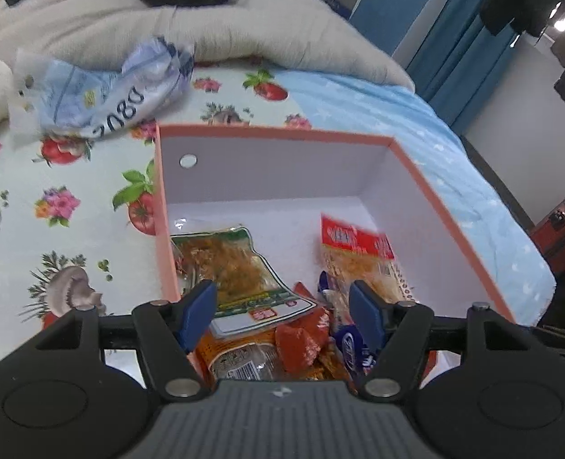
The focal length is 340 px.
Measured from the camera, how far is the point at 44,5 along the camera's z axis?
410 millimetres

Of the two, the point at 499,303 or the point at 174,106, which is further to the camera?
the point at 174,106

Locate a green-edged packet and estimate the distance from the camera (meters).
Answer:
(235, 268), 0.328 meters

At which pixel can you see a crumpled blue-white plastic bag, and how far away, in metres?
(104, 92), 0.413 metres

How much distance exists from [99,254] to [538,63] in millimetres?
2295

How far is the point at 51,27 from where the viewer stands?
15.28 inches

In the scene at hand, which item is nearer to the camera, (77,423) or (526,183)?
(77,423)

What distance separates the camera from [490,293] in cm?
30.3

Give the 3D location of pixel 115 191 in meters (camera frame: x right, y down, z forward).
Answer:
(-0.200, -0.043, 0.368)

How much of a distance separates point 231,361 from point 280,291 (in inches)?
3.35

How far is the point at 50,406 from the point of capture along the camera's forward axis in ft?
0.153

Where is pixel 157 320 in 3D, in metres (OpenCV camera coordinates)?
(-0.035, 0.026, 0.089)

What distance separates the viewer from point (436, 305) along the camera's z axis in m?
0.374

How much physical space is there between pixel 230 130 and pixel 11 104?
0.323 m

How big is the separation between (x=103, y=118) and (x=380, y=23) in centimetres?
156.3

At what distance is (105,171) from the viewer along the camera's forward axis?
378mm

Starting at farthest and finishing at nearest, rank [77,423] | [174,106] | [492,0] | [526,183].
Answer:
[526,183], [492,0], [174,106], [77,423]

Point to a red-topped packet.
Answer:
[357,248]

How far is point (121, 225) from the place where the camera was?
348 mm

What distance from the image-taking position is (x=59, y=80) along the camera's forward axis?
38.6cm
